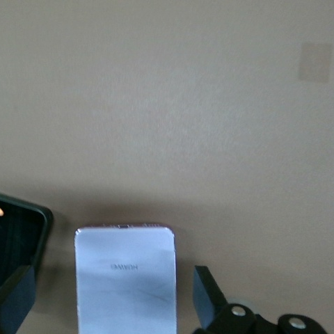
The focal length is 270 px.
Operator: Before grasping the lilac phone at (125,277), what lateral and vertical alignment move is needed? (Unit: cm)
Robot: 0.6 centimetres right, 1.7 centimetres down
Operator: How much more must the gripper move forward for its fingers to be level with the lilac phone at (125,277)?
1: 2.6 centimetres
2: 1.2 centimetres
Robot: 1
